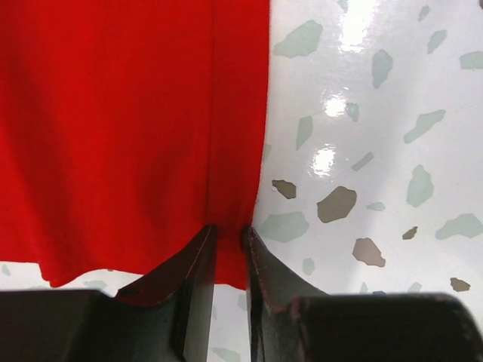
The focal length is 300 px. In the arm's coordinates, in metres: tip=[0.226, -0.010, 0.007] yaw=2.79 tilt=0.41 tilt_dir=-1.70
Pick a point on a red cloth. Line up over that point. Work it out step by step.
Red cloth: at (134, 99)
Going straight down, the gripper lands at: (230, 230)
Error right in the image ≈ -0.040 m
Error up in the image ≈ 0.064 m
Image right, in the arm's axes = (cos(yaw), sin(yaw)) = (cos(2.79), sin(2.79)) = (-0.939, 0.344)
Image up, in the arm's axes = (-sin(yaw), cos(yaw)) = (-0.344, -0.939)
Move = error right × image right + error up × image up = -0.040 × (-0.939, 0.344) + 0.064 × (-0.344, -0.939) = (0.016, -0.074) m
Target = tip + move = (0.226, -0.010) + (0.016, -0.074) = (0.242, -0.084) m
Distance to move = √(0.016² + (-0.074)²) = 0.076 m
Lined up before the move (within 0.02 m)? 0.076 ≥ 0.02, so no
